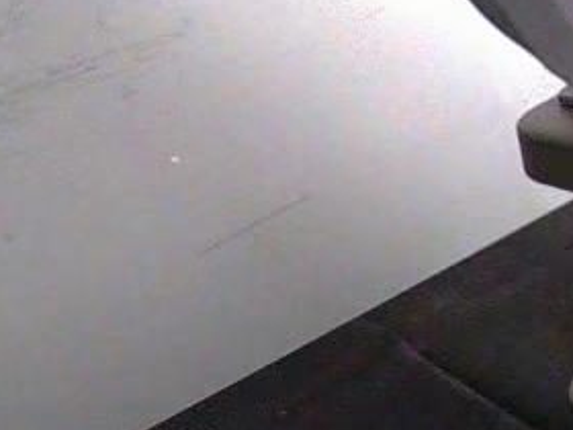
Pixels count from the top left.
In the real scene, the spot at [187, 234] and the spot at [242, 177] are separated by 72 mm, point to point.
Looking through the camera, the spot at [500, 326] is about 415 mm away.
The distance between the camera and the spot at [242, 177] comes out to 738 mm.
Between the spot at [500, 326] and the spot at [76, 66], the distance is 404 mm.
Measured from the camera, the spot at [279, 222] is 766 mm away.
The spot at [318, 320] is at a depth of 812 mm.
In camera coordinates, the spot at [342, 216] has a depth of 795 mm.
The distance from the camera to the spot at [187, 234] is 729 mm.
